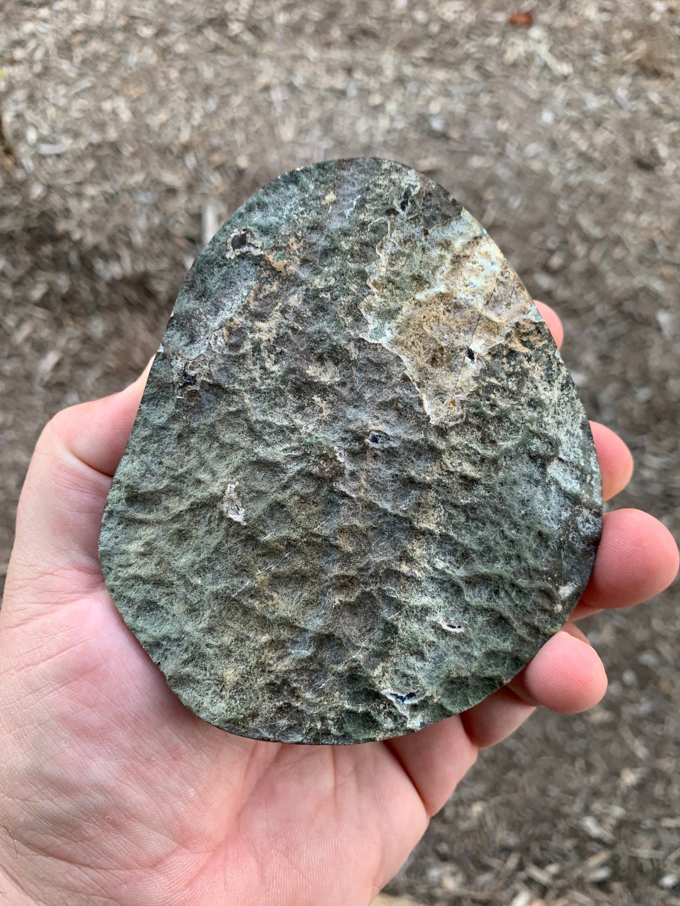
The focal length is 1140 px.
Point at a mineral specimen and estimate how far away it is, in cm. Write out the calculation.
Location: (349, 467)
Edge pixels: (317, 738), (390, 163)
Size in the image = √((390 - 317)² + (738 - 163)²) = 580 px
True size ≈ 12.4 cm
Depth = focal length × true size / size in the image = 1140 × 12.4 / 580 = 24.4 cm
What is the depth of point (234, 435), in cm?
24.3
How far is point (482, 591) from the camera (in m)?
0.25
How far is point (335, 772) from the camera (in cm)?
27.9
